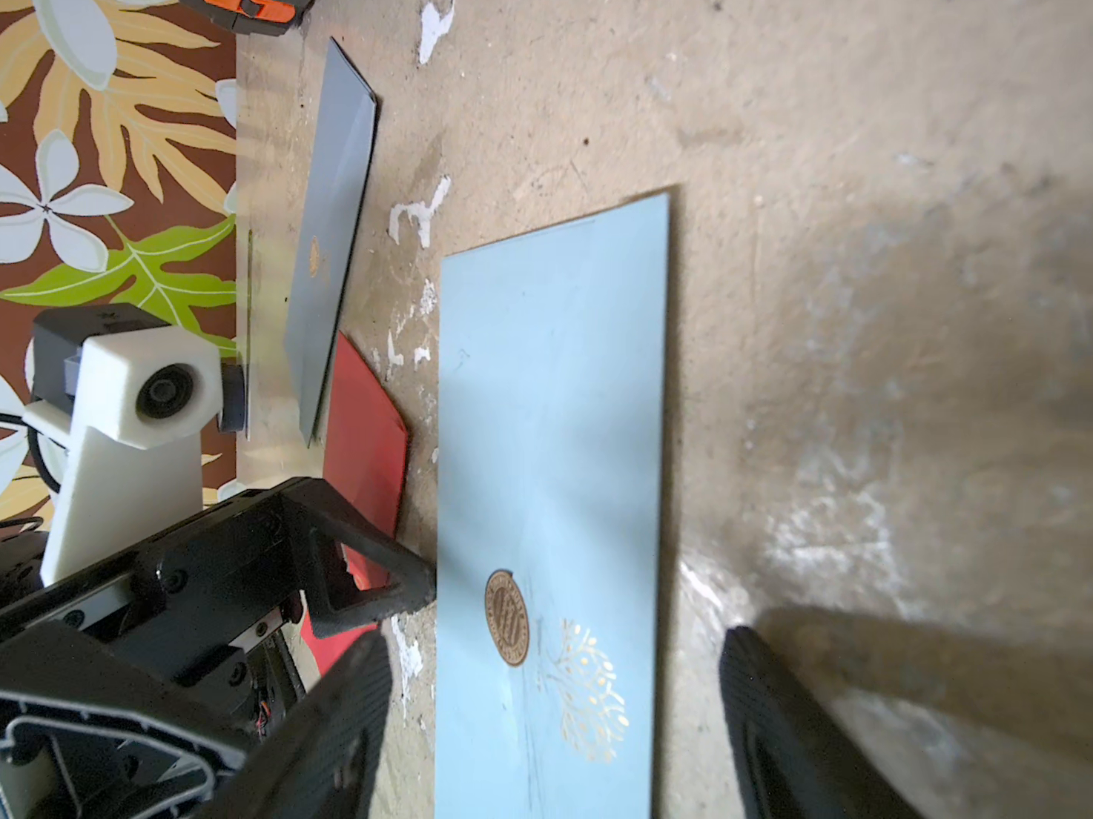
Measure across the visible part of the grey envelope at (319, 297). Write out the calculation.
Physical size ≈ 22.7 cm
Edge pixels: (299, 428), (354, 68)
Apparent size = √((354 − 299)² + (428 − 68)²) = 364 px
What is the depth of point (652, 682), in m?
0.112
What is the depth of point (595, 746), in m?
0.128
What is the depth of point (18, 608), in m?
0.154
